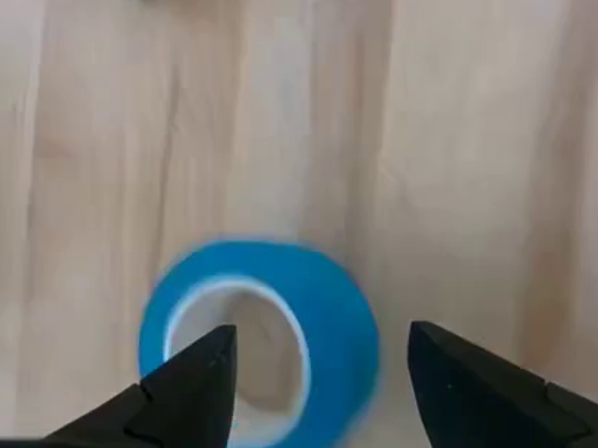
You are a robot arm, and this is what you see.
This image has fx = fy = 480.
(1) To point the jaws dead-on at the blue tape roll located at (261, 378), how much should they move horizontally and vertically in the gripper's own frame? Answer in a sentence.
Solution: Along its own axes, the gripper should go toward the blue tape roll located at (261, 378) by 1.5 cm to the left and 2.5 cm down.
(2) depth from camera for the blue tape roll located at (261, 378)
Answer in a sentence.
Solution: The image puts the blue tape roll located at (261, 378) at a depth of 13.9 cm.
